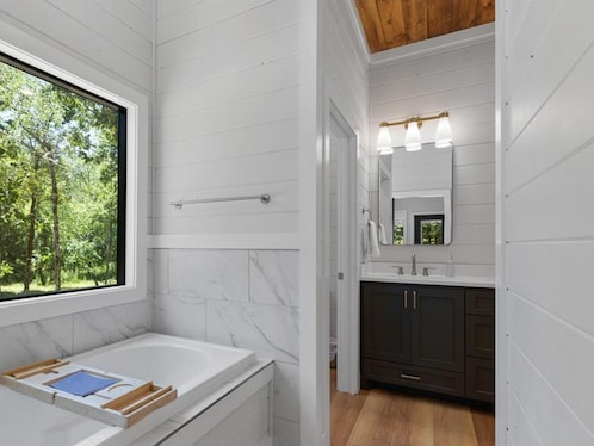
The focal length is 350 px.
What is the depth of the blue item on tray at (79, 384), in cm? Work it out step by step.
Opposite edges: (48, 384), (119, 379)
Actual span ≈ 29.6 cm
Span in the image = √((119 − 48)² + (384 − 379)²) = 71 px
Distance from the camera = focal length × actual span / span in the image = 350 × 29.6 / 71 = 145.9 cm
